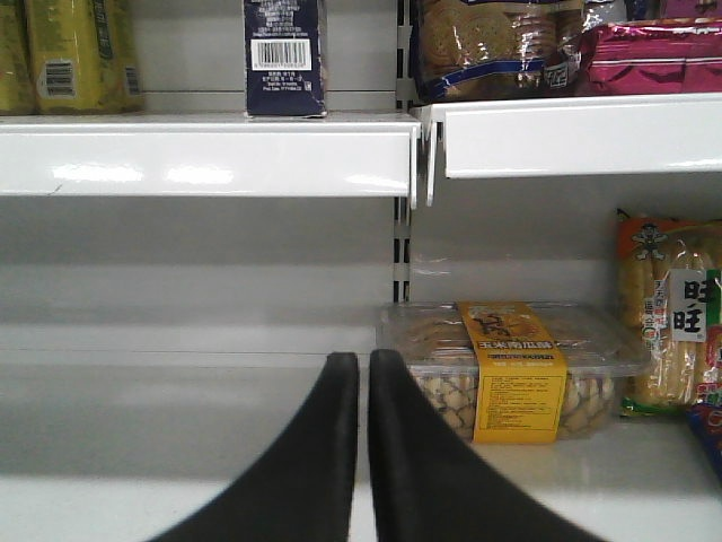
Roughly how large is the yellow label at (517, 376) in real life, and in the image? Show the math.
Actual size ≈ 14.2 cm
Endpoints: (508, 303), (525, 442)
Size in pixels = √((525 - 508)² + (442 - 303)²) = 140 px
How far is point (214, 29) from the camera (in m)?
0.567
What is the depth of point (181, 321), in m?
0.654
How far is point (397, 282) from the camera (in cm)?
62.8
